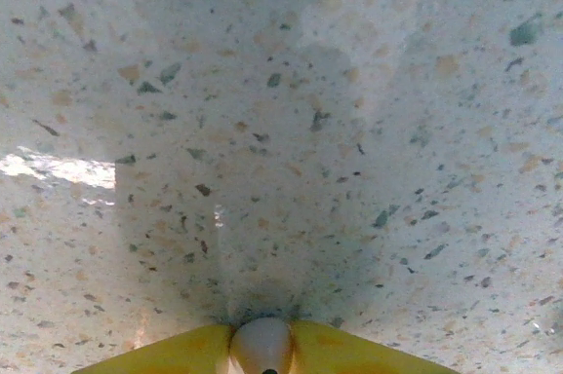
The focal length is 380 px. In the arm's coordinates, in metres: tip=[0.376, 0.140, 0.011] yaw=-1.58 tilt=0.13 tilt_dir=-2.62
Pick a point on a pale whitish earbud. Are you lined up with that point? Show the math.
Pale whitish earbud: at (261, 351)
Spot straight below the gripper: (257, 338)
Gap right in the picture ≈ 0.000 m
Gap up in the picture ≈ 0.011 m, ignoring height (the point only appears below the landing spot because of the viewpoint)
Picture right, in the arm's axes = (cos(yaw), sin(yaw)) = (cos(-1.58), sin(-1.58)) = (-0.009, -1.000)
Picture up, in the arm's axes = (-sin(yaw), cos(yaw)) = (1.000, -0.009)
Move = gap right × picture right + gap up × picture up = 0.000 × (-0.009, -1.000) + 0.011 × (1.000, -0.009) = (0.011, 0.000) m
New position = tip + move = (0.376, 0.140) + (0.011, 0.000) = (0.387, 0.140) m
Distance to move = √(0.011² + 0.000²) = 0.011 m
Lined up (within 0.02 m)? 0.011 < 0.02, so yes
